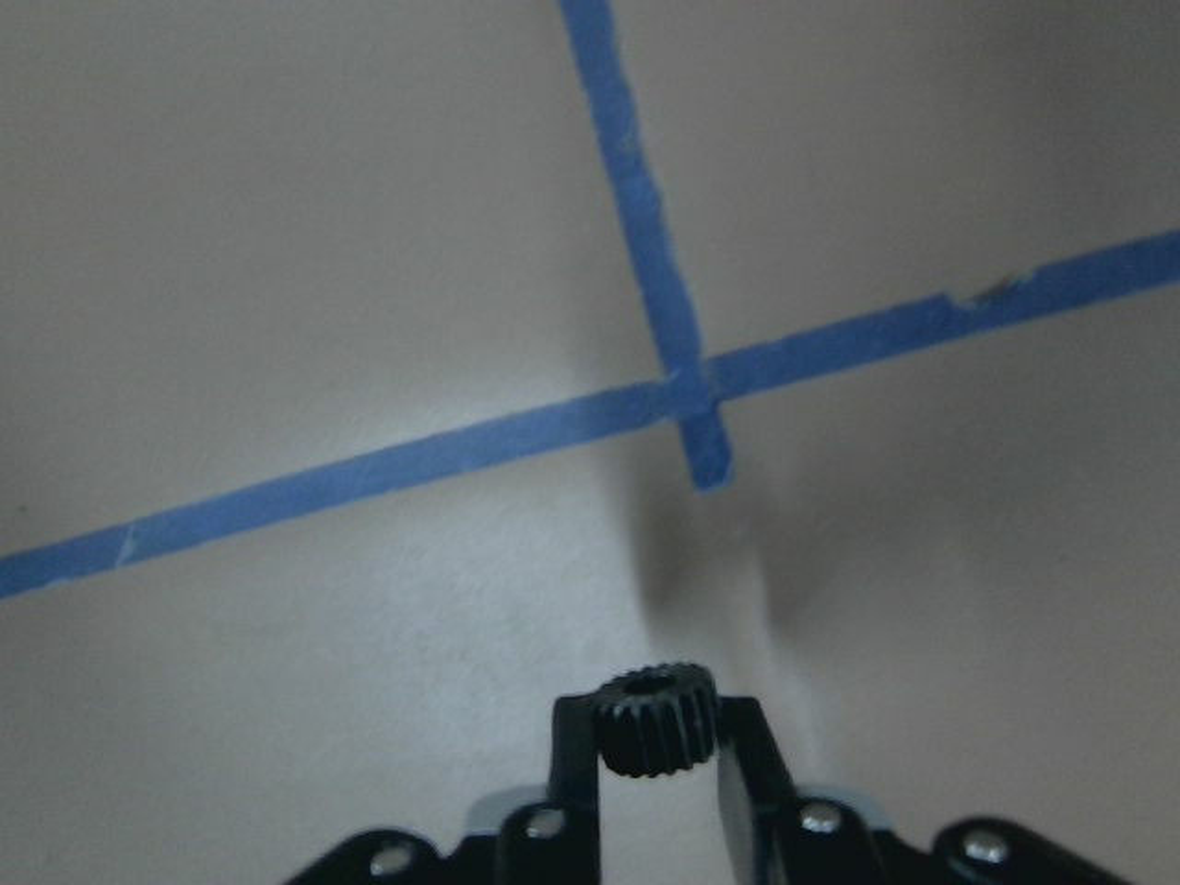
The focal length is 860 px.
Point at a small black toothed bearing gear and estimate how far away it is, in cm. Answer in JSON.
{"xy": [657, 710], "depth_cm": 14.1}
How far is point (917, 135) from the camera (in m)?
0.169
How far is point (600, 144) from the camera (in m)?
0.178
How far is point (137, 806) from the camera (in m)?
0.214
